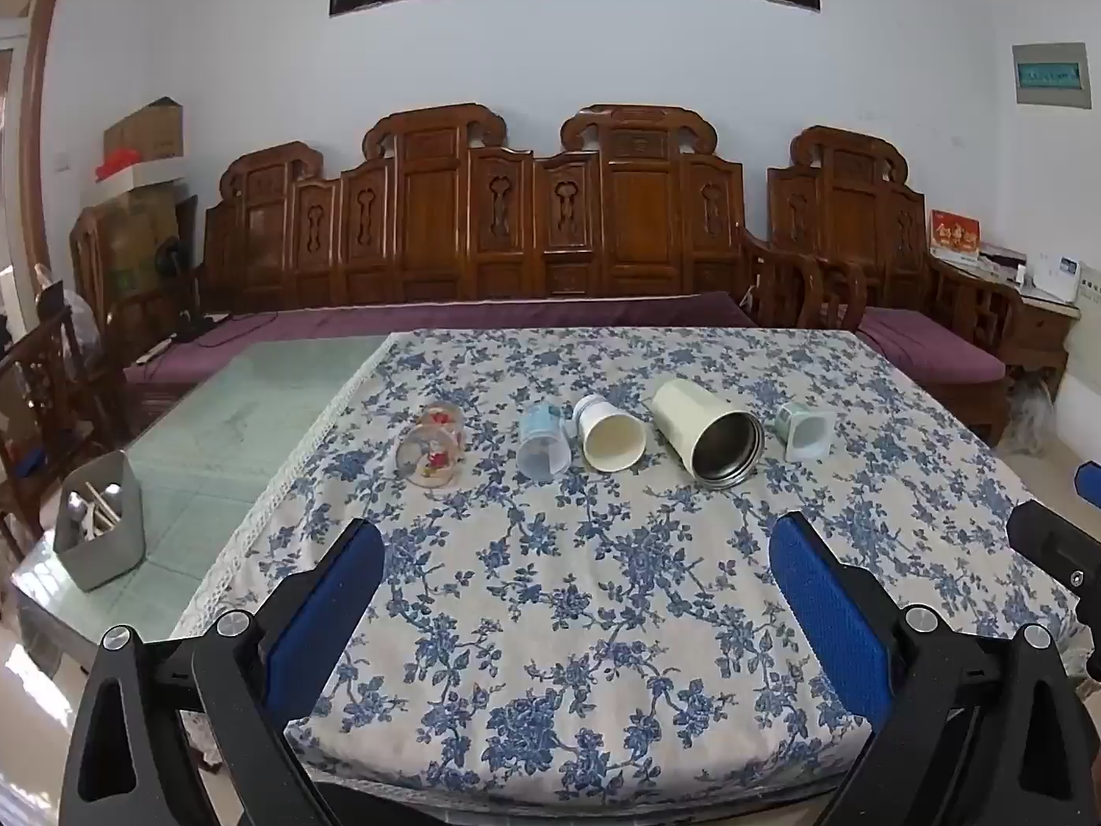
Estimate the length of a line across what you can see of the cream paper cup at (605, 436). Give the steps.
Real size ≈ 7.0 cm
Edges: (590, 465), (621, 409)
Apparent size = sqrt((621 - 590)^2 + (465 - 409)^2) = 64 px
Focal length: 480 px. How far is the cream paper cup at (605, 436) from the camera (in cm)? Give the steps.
Depth = focal length * real size / apparent size = 480 * 7.0 / 64 = 52.5 cm
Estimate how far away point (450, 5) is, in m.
1.263
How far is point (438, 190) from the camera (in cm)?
149.5
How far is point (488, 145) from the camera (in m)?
1.462
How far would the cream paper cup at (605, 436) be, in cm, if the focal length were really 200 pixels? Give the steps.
Depth = focal length * real size / apparent size = 200 * 7.0 / 64 = 21.9 cm
